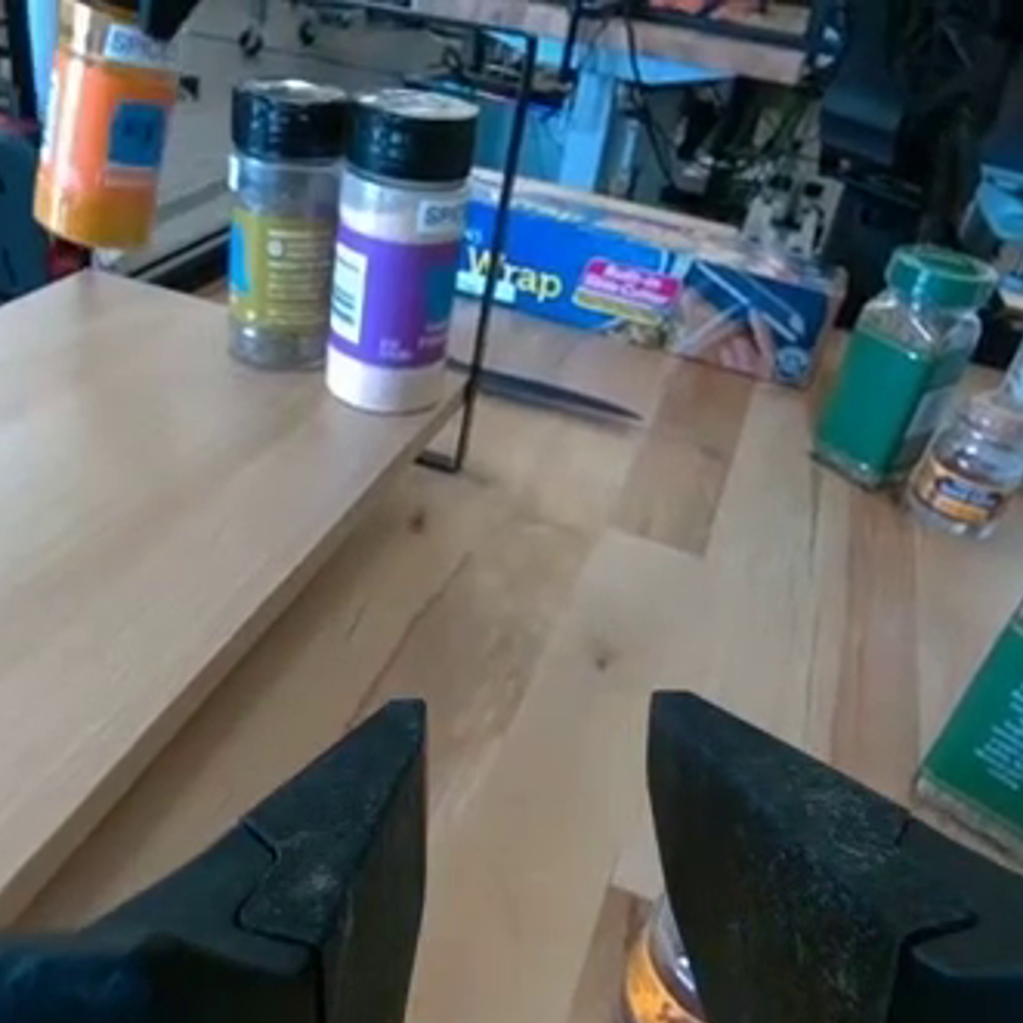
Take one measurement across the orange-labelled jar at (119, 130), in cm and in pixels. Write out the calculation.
True span ≈ 4.3 cm
Endpoints: (49, 120), (165, 137)
Span in pixels = √((165 - 49)² + (137 - 120)²) = 117 px
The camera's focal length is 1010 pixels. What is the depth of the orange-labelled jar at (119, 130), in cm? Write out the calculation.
Depth = focal length × true span / span in pixels = 1010 × 4.3 / 117 = 37.1 cm
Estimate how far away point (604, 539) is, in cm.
41.9
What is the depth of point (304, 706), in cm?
31.9
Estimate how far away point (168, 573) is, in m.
0.294
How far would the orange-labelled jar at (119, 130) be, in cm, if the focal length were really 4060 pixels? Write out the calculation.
Depth = focal length × true span / span in pixels = 4060 × 4.3 / 117 = 149.2 cm
